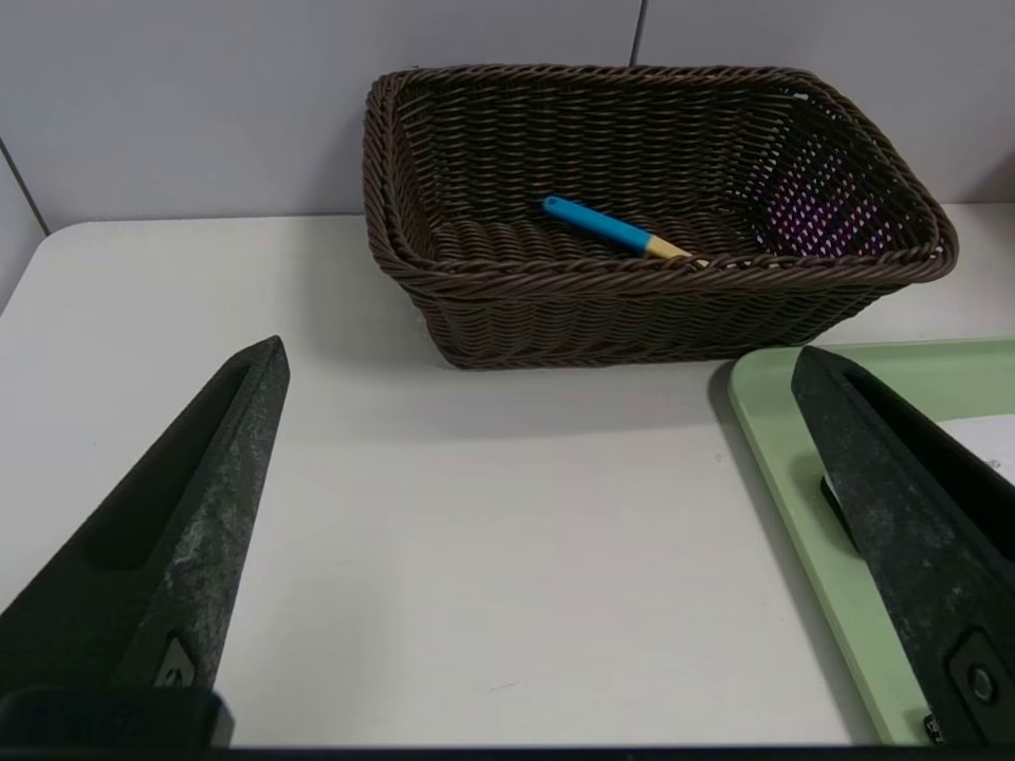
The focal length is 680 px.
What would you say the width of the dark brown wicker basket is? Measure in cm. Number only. 18.9
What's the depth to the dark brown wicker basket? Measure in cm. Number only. 34.5
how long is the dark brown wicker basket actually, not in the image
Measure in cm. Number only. 29.6
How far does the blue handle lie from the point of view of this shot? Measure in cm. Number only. 44.8
